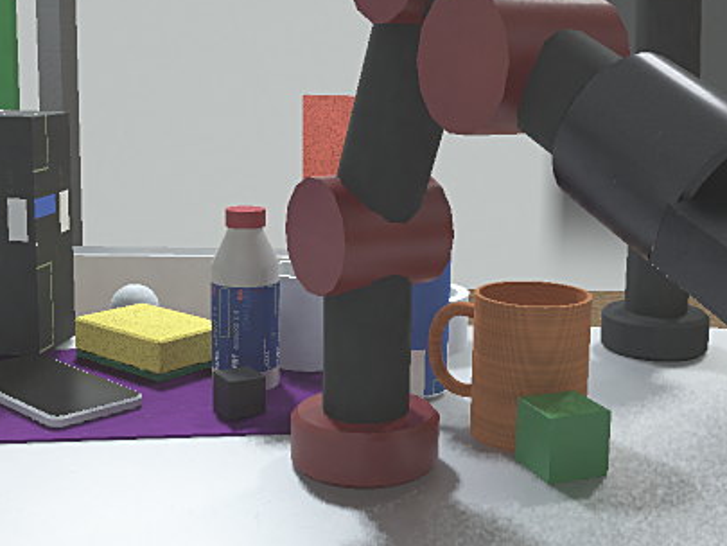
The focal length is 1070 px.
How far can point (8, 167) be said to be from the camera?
2.840 feet

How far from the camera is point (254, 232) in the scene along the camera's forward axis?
0.799 m

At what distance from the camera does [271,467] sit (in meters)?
0.676

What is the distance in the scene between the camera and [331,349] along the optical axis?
0.654 metres

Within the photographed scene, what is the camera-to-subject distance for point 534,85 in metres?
0.473

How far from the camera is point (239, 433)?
729 mm

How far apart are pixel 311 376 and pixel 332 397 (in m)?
0.195

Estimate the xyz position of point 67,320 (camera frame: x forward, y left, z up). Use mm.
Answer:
(941, 255, -41)

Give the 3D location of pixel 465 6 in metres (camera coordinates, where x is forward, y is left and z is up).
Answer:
(0.489, -0.048, 0.124)

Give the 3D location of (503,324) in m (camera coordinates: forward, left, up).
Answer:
(0.690, -0.091, -0.033)

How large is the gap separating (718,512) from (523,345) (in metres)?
0.156

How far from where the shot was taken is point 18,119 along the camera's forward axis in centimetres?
85.6

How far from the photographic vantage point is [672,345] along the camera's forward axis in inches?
35.40

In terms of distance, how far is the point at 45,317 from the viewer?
0.900 meters
